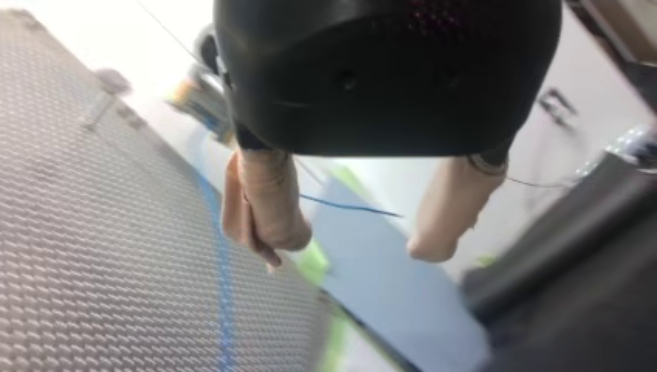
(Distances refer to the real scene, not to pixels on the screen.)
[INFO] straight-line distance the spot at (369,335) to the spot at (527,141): 0.909 m
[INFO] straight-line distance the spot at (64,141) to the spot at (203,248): 0.268 m
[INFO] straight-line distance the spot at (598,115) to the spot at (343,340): 1.158 m
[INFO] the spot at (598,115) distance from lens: 1.525 m
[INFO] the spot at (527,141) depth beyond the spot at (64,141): 0.847 m
